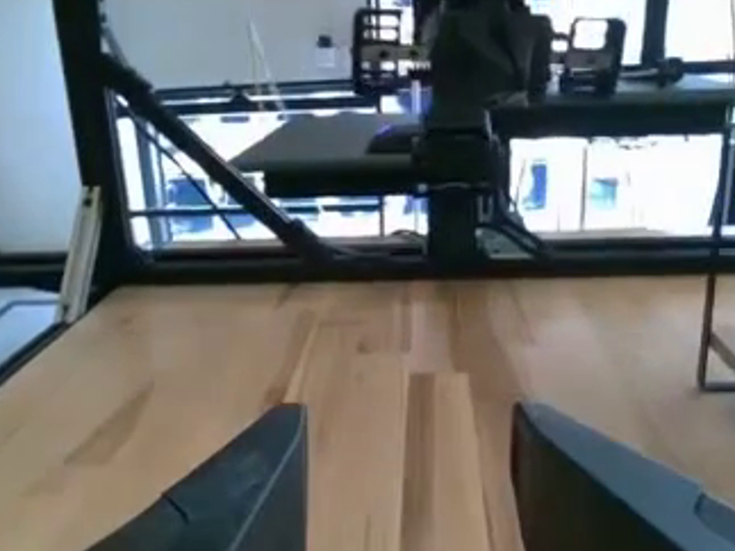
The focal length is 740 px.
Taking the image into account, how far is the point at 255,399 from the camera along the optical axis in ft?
1.721

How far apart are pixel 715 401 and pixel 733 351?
4.7cm

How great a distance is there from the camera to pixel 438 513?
1.285 ft

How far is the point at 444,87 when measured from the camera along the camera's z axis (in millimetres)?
486

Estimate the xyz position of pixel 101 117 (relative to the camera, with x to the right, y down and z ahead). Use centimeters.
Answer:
(-27.0, -16.0, 74.9)

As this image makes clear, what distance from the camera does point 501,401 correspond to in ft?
1.660

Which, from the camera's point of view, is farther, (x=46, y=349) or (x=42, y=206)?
(x=42, y=206)

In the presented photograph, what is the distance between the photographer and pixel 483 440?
1.503 ft

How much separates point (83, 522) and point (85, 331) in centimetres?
30.7

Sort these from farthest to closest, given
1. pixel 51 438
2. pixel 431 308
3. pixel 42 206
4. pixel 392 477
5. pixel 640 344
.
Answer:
1. pixel 42 206
2. pixel 431 308
3. pixel 640 344
4. pixel 51 438
5. pixel 392 477

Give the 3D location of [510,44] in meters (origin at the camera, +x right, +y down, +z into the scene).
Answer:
(0.088, -0.142, 0.463)

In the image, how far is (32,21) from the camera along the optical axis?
3071 mm

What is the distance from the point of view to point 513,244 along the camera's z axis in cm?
78.5

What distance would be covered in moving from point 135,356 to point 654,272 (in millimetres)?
510

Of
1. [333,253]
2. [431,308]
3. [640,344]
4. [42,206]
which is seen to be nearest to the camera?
[640,344]

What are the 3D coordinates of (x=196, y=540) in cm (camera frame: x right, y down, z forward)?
(-1.5, 2.4, 6.4)

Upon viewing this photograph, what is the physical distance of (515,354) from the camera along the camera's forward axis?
0.579 meters

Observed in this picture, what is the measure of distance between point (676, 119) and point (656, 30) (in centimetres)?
60.0

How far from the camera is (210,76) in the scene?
3.081 metres

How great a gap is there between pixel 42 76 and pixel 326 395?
3081 mm

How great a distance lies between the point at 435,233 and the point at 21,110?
2965mm

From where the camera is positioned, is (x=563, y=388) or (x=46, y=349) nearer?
(x=563, y=388)

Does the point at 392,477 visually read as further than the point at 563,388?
No
